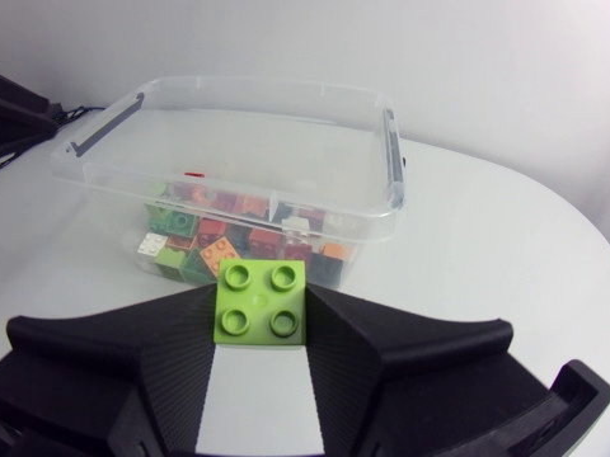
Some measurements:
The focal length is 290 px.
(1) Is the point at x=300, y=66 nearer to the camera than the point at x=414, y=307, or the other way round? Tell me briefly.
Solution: the point at x=414, y=307
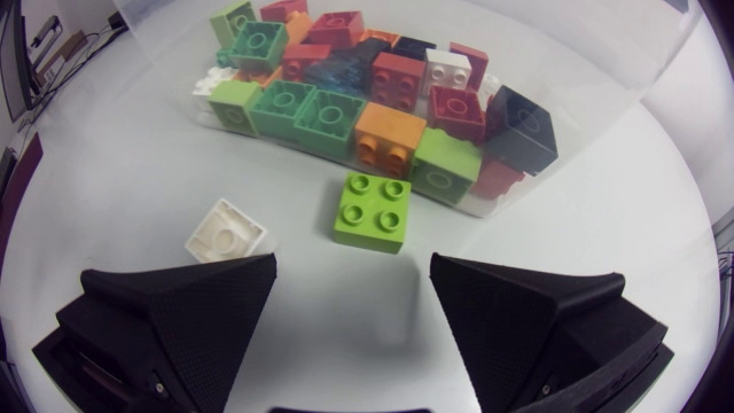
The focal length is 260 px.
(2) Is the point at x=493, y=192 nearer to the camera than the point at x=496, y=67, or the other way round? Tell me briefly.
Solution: the point at x=496, y=67
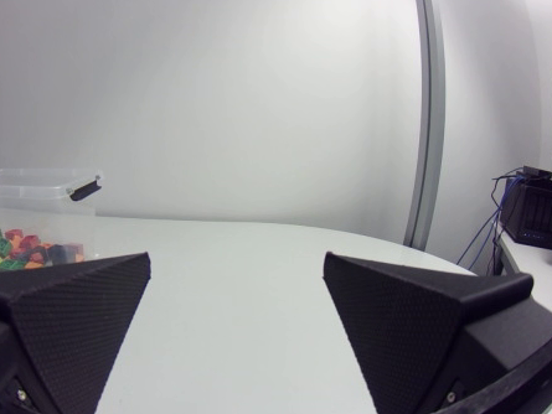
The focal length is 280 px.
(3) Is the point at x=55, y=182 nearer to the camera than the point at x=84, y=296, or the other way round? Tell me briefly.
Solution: the point at x=84, y=296
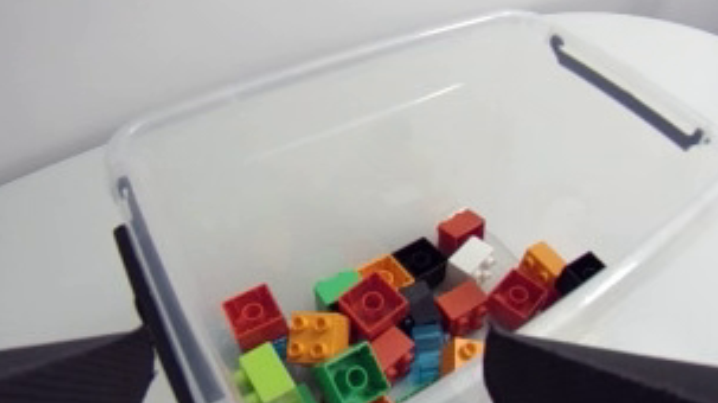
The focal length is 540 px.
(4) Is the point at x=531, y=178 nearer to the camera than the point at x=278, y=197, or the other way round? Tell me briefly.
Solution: the point at x=278, y=197
